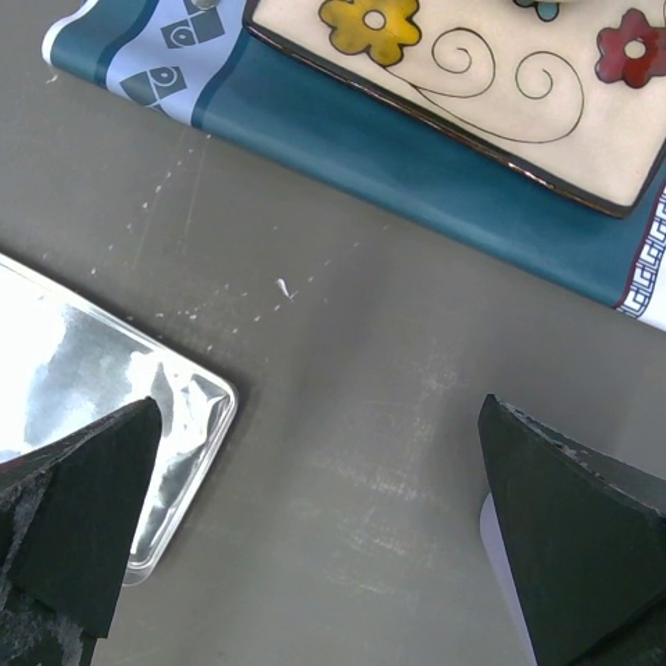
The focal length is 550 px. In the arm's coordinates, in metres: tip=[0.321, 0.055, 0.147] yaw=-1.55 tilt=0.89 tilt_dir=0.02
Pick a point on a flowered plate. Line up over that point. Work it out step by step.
Flowered plate: pixel (577, 93)
Going straight down, the gripper lands at: (321, 381)
Error right in the image ~ 0.124 m
Error up in the image ~ 0.143 m
Image right, in the arm's axes = (cos(yaw), sin(yaw)) = (cos(-1.55), sin(-1.55)) = (0.021, -1.000)
Image up, in the arm's axes = (-sin(yaw), cos(yaw)) = (1.000, 0.021)
Move = error right * image right + error up * image up = 0.124 * (0.021, -1.000) + 0.143 * (1.000, 0.021) = (0.146, -0.121) m
Goal = tip + move = (0.321, 0.055) + (0.146, -0.121) = (0.467, -0.066) m
Distance to move = sqrt(0.146**2 + (-0.121)**2) = 0.190 m
Lined up before the move (within 0.02 m)? 0.190 >= 0.02, so no
